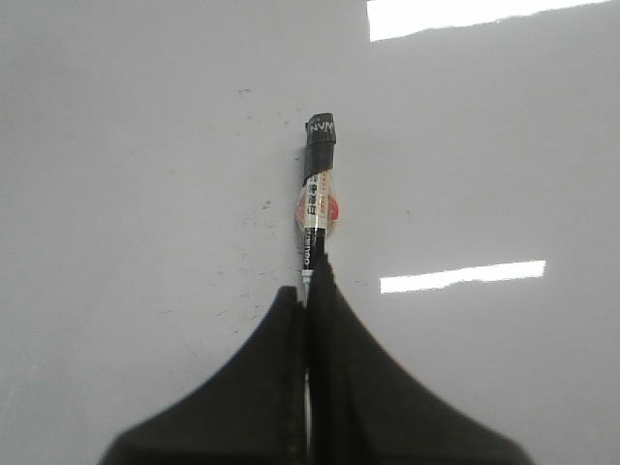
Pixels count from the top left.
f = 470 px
[request] Along the viewing direction, how far away is the marker pen at (317, 208)?
[reply] Roughly 31.9 cm.
[request] Tell me the distance from the viewpoint to pixel (217, 290).
[reply] Somewhere near 33.8 cm.
[request] What distance separates pixel (140, 154) from the camera?
[reply] Around 36.4 cm.
[request] The glossy whiteboard at (126, 193) is how far from the camera?
[reply] 35.8 cm or so.
[request] Tell me the distance from the viewpoint to pixel (201, 106).
[reply] It's 36.8 cm away.
[request] Is pixel (119, 36) more than 60 cm from where the picture was taken? (Y/N)
[reply] N
[request] More than 20 cm between the camera and pixel (547, 42)? (Y/N)
[reply] Y
